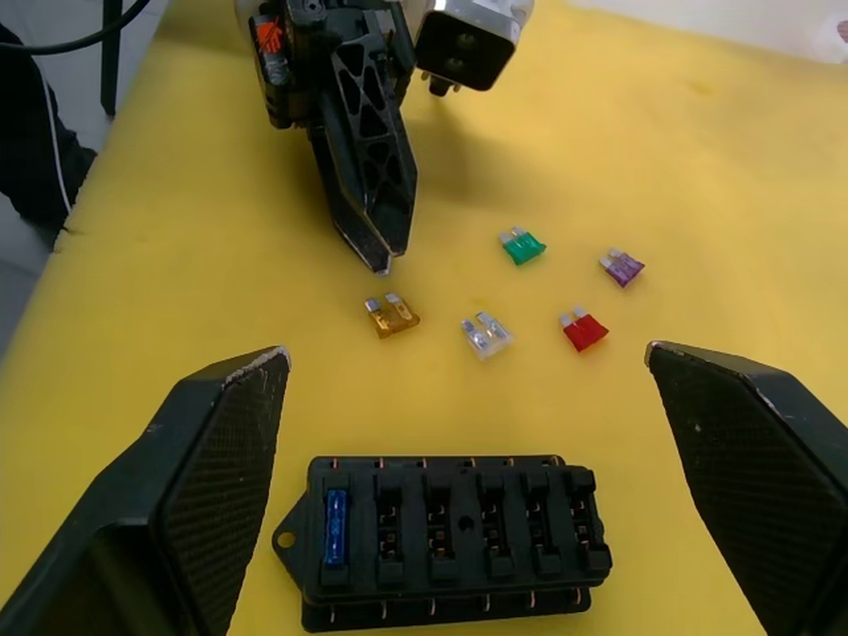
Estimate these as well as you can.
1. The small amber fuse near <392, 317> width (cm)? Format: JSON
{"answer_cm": 1.6}
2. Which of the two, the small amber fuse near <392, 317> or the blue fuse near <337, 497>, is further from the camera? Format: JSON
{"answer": "small amber fuse"}
